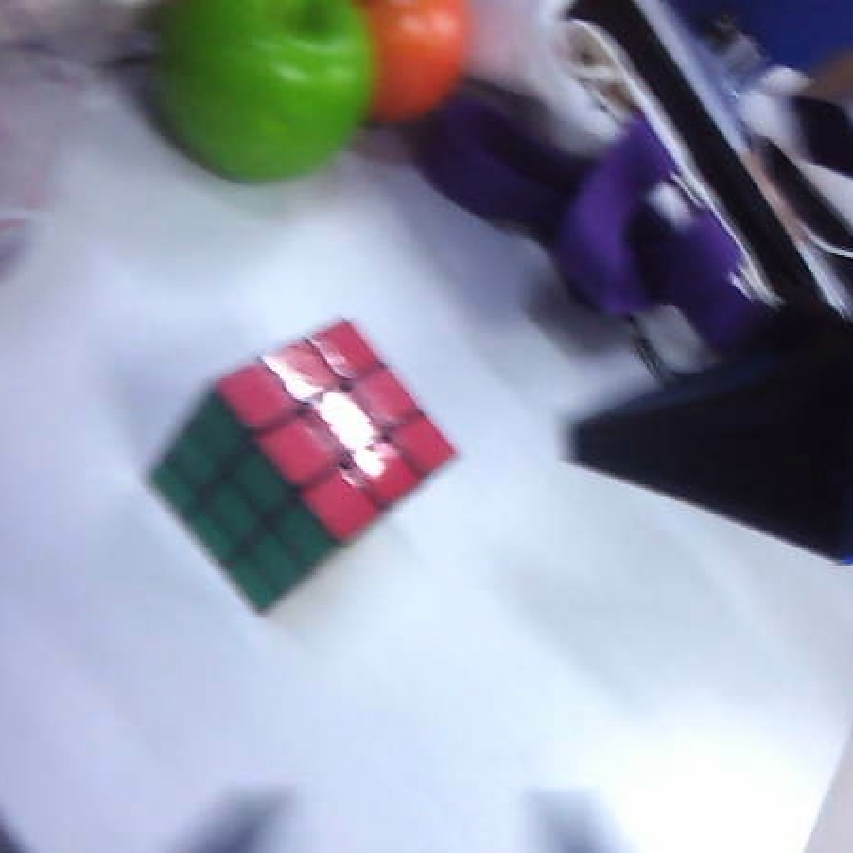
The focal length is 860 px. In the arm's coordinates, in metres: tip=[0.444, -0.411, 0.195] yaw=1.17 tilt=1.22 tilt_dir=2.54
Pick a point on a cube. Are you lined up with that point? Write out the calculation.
Cube: pixel (303, 443)
Going straight down, the gripper lands: below the picture
Gap right in the picture ≈ 0.005 m
Gap up in the picture ≈ 0.117 m
Picture right, in the arm's axes = (cos(yaw), sin(yaw)) = (cos(1.17), sin(1.17)) = (0.390, 0.921)
Picture up, in the arm's axes = (-sin(yaw), cos(yaw)) = (-0.921, 0.390)
Move = gap right × picture right + gap up × picture up = 0.005 × (0.390, 0.921) + 0.117 × (-0.921, 0.390) = (-0.106, 0.050) m
Goal = tip + move = (0.444, -0.411) + (-0.106, 0.050) = (0.338, -0.361) m
Distance to move = √((-0.106)² + 0.050²) = 0.117 m
Lined up (within 0.02 m)? 0.117 ≥ 0.02, so no
